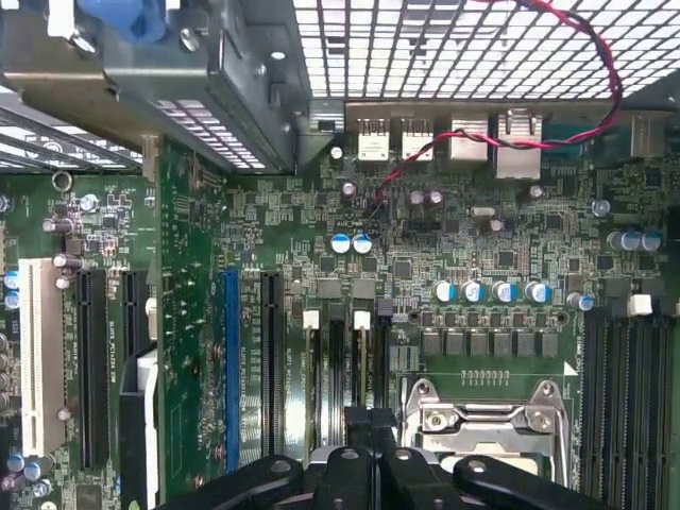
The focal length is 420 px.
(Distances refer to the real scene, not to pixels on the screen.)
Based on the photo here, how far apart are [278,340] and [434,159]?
0.10 meters

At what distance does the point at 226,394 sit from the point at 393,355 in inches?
2.94

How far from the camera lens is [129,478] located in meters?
0.12

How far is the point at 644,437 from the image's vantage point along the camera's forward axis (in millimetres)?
187

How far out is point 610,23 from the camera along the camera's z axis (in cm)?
9.6

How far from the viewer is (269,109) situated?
0.13 m

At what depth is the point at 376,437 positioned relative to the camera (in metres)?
0.14

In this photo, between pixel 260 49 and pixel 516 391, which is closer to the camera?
pixel 260 49

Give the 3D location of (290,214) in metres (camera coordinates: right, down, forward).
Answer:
(-0.021, -0.021, 0.188)

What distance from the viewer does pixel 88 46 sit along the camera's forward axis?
0.08 meters

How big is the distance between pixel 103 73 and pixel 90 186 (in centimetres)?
12.8

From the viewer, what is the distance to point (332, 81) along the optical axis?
134 mm

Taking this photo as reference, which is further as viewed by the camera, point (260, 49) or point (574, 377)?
point (574, 377)

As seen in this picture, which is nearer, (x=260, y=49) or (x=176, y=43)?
(x=176, y=43)

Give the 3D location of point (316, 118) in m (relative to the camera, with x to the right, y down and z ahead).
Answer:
(-0.008, -0.054, 0.160)

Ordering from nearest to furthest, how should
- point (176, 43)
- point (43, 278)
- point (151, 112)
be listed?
point (176, 43) < point (151, 112) < point (43, 278)

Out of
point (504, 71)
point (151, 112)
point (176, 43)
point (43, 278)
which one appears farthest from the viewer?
point (43, 278)

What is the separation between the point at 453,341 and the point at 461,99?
0.323 feet

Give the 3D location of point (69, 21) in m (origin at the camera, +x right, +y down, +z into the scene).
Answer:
(-0.048, -0.043, 0.074)

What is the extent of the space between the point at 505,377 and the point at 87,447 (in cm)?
18.9

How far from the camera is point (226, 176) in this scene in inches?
7.07

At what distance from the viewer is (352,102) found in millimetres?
150

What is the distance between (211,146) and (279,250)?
63 millimetres
